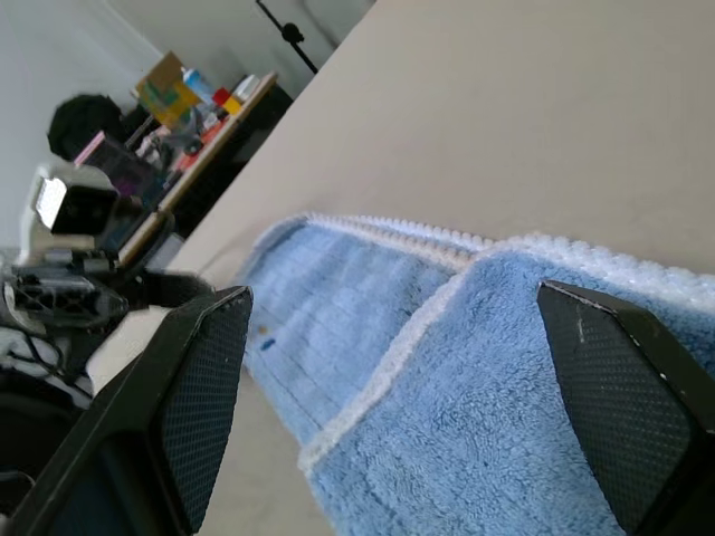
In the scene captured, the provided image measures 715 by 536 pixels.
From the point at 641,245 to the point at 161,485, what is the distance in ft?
0.489

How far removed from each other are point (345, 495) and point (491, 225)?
0.130 metres

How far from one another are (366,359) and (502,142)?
136 millimetres

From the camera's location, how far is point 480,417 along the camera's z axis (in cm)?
11.1

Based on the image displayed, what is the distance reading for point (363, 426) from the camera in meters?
0.140

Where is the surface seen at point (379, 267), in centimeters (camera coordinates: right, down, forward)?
(1.5, -0.1, 22.9)

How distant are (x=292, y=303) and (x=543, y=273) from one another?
0.558 feet

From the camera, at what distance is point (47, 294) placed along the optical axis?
27.2cm

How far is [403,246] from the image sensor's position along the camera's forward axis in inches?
8.76

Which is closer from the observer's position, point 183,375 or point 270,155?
point 183,375

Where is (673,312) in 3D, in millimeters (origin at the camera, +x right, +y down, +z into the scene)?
(76, 10, 103)

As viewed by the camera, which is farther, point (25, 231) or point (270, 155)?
point (270, 155)

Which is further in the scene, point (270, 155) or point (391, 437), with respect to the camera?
point (270, 155)

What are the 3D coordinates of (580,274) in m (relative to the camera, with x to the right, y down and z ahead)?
(0.064, 0.001, 0.122)

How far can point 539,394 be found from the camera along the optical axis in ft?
0.340

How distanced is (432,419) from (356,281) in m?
0.120

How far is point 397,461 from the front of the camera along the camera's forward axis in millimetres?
123

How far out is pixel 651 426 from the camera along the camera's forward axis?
63mm

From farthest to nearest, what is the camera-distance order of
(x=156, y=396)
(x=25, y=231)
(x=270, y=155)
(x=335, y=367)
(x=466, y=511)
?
(x=270, y=155) → (x=25, y=231) → (x=335, y=367) → (x=466, y=511) → (x=156, y=396)

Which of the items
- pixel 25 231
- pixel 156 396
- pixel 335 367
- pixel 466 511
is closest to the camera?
pixel 156 396

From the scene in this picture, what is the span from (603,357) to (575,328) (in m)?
0.011

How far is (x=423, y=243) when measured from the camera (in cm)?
21.3

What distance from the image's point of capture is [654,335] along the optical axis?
0.068 metres
